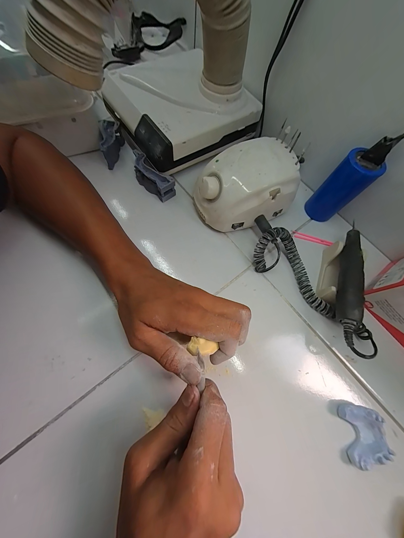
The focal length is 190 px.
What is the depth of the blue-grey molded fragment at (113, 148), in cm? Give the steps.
Edge pixels: (110, 120), (112, 170)
True span ≈ 8.3 cm
Span in the image = √((112 − 110)² + (170 − 120)²) = 50 px
Depth = focal length × true span ÷ span in the image = 190 × 8.3 ÷ 50 = 31.5 cm
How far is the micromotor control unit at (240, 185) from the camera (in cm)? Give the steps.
Edge pixels: (194, 185), (299, 185)
True span ≈ 15.7 cm
Span in the image = 299 − 194 = 105 px
Depth = focal length × true span ÷ span in the image = 190 × 15.7 ÷ 105 = 28.4 cm
